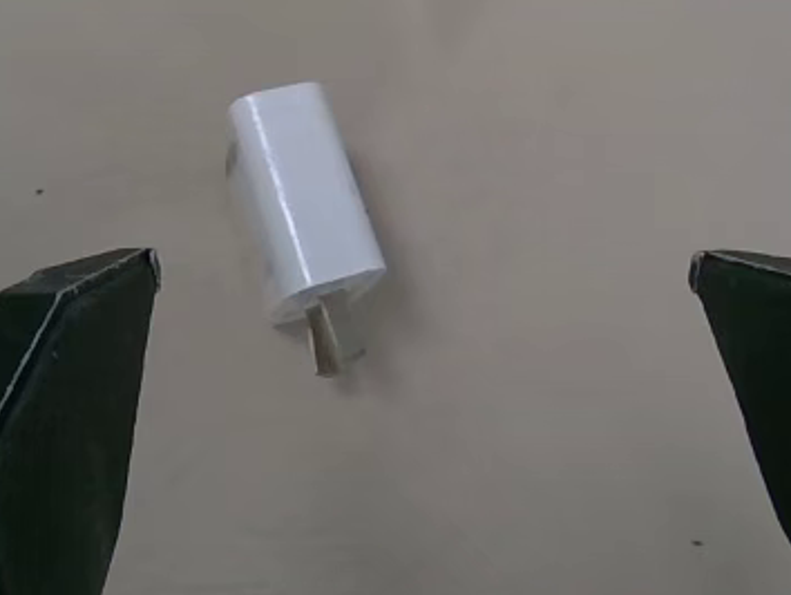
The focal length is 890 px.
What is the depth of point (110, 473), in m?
0.084
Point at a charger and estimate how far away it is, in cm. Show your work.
Pixel: (305, 204)
Edges: (263, 89), (351, 362)
Apparent size = sqrt((351 - 263)^2 + (362 - 89)^2) = 287 px
Physical size: about 6.6 cm
Depth = focal length * physical size / apparent size = 890 * 6.6 / 287 = 20.5 cm
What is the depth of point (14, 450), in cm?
6.3
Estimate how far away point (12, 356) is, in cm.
6.8
